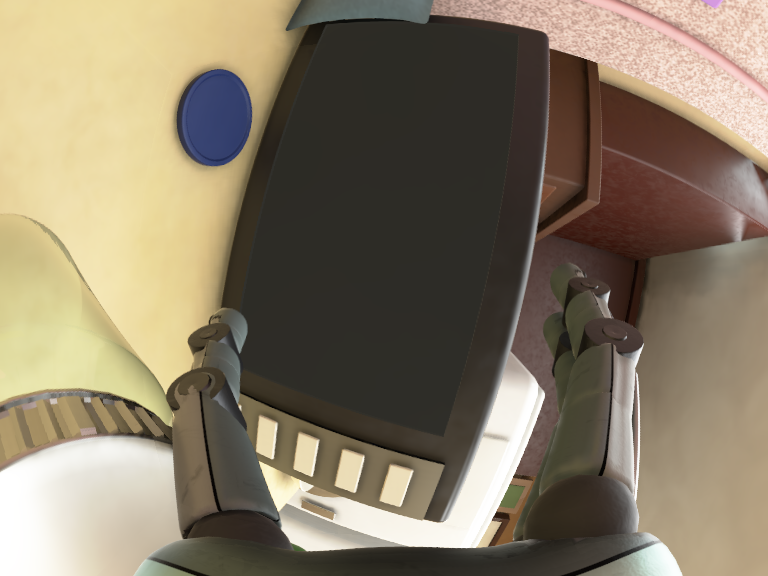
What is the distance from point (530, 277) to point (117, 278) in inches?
85.66

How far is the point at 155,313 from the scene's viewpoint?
24.4cm

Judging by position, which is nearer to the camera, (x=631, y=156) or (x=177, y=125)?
(x=177, y=125)

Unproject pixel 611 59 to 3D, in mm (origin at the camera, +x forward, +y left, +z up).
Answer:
(455, -528, 530)

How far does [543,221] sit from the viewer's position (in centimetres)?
105.7

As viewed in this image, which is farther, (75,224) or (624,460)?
(75,224)

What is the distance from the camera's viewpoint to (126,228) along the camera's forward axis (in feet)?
0.636

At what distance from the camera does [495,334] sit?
26.7cm

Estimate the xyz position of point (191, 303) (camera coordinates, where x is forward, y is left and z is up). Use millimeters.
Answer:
(291, 204, -16)

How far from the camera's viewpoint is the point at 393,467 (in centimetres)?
27.4

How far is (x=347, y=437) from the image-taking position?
29.0 centimetres

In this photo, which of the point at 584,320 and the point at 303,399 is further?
the point at 303,399

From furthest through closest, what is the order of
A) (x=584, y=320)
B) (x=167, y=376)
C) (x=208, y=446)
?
(x=167, y=376)
(x=584, y=320)
(x=208, y=446)

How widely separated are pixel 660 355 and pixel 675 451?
25.18 inches

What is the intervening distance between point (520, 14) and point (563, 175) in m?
0.409

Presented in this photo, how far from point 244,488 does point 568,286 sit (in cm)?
11.1

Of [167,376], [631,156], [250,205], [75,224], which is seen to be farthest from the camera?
[631,156]

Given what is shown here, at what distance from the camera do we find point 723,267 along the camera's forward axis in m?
0.939

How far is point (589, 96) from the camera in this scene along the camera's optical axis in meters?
0.629

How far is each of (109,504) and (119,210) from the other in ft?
0.753

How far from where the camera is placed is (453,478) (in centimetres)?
27.2

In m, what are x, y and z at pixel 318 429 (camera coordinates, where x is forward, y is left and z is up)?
(0.297, 0.067, -0.146)

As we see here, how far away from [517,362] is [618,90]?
101.6cm
